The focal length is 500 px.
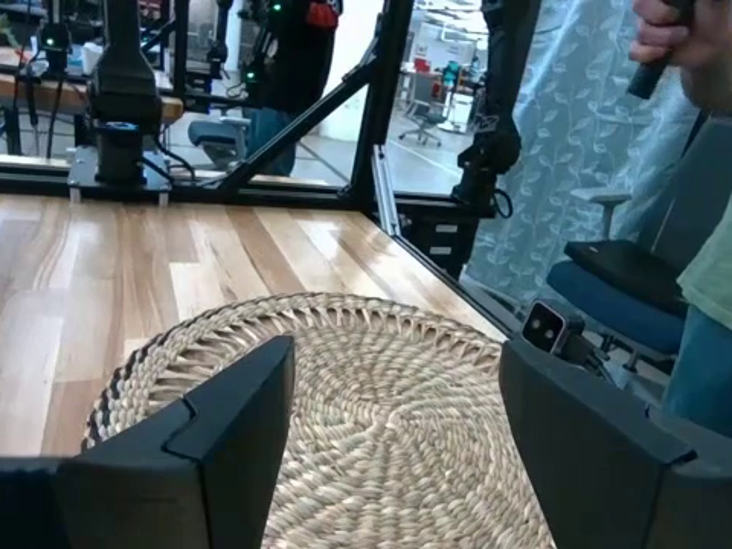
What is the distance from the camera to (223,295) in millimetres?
501

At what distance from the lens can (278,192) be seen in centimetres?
80.5

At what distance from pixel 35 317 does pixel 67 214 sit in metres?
0.254

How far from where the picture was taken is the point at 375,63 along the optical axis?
0.783 meters

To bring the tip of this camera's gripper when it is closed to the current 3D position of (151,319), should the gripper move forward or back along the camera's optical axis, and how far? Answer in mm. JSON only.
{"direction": "forward", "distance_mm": 325}

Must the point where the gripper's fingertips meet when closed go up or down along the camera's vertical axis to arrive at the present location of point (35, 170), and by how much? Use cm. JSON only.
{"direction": "up", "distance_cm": 16.1}

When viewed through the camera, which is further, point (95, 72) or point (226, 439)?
point (95, 72)

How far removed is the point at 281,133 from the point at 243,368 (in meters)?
0.750

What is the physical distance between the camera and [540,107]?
2.937 m

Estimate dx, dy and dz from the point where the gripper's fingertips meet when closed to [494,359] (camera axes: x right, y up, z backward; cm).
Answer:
(10.4, -5.5, -32.7)

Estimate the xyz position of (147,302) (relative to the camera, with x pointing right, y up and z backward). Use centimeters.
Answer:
(-20.3, -2.6, -45.7)

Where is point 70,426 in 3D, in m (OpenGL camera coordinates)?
(-0.185, -0.095, -0.306)

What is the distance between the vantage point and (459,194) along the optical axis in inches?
41.10

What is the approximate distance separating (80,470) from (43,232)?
2.021ft

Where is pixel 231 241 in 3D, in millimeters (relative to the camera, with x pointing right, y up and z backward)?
(-173, 42, -633)

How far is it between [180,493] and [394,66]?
0.822m

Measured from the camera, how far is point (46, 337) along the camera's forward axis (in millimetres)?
381

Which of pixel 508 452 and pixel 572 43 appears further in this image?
pixel 572 43

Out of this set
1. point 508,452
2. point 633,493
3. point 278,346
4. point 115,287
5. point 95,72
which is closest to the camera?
point 633,493

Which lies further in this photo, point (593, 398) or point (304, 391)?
point (304, 391)

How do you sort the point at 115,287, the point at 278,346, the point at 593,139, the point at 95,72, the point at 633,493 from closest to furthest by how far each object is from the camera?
the point at 633,493 < the point at 278,346 < the point at 115,287 < the point at 95,72 < the point at 593,139

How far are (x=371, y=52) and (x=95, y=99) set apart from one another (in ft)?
1.339

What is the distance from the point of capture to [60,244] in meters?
0.529

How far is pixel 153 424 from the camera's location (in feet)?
0.215

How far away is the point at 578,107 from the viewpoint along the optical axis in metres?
2.752

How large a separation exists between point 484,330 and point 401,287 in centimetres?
11.7

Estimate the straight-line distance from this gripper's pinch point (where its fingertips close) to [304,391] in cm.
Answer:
28.5
